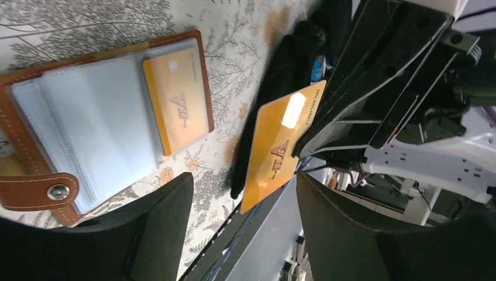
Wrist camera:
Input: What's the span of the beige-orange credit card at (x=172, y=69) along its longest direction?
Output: approximately 0.084m
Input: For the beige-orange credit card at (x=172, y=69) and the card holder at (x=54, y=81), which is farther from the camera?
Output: the beige-orange credit card
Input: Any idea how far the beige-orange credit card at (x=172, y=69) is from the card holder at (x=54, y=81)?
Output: approximately 0.083m
